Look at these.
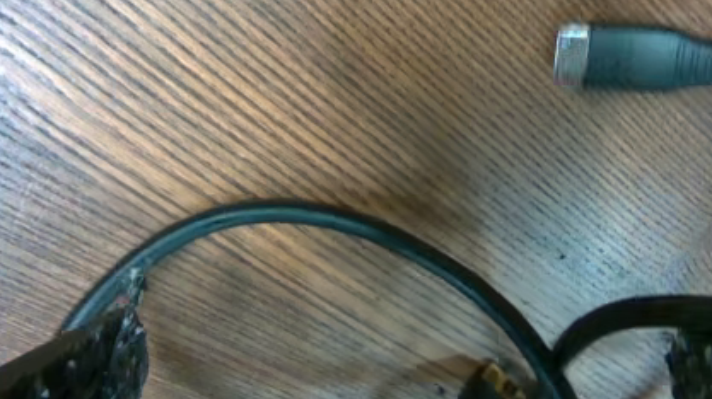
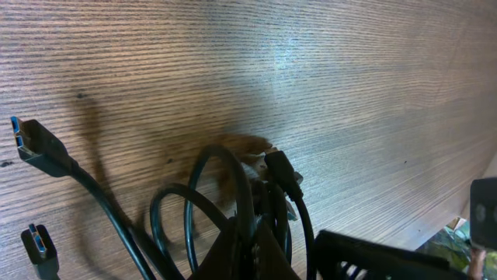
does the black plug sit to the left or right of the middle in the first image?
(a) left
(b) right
b

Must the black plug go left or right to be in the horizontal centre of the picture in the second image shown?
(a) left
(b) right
b

